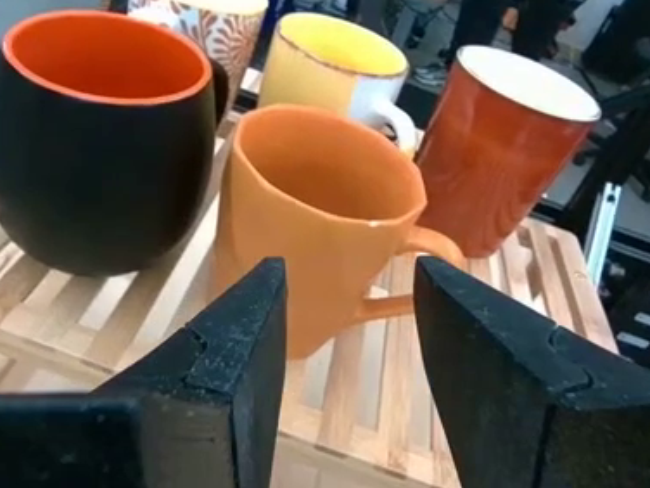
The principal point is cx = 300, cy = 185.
- What is the vector from the point where the gripper's fingertips close together to the handle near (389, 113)? Camera axes: x right, y down, z forward. Unit: millimeters.
= [44, -62, 231]
